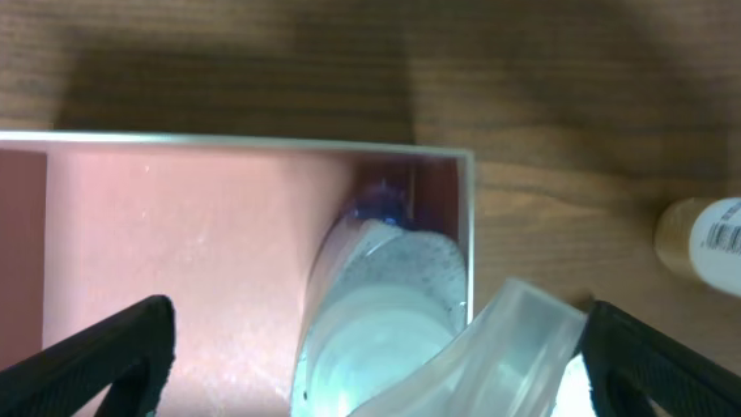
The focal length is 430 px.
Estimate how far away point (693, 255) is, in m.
0.217
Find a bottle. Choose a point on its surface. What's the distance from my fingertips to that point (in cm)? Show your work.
Where the fingertips would meet: at (375, 335), depth: about 9.5 cm
Bottle: at (724, 239), depth: about 20.0 cm
Forward = object depth - fingertip depth = 20.0 - 9.5 = 10.5 cm
Right of the fingertips: about 16.6 cm
Down from the fingertips: about -0.6 cm
Total distance = sqrt(forward^2 + right^2 + down^2) = sqrt(10.5^2 + 16.6^2 + (-0.6)^2) = 19.7 cm
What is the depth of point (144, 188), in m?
0.215
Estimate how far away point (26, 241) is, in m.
0.197
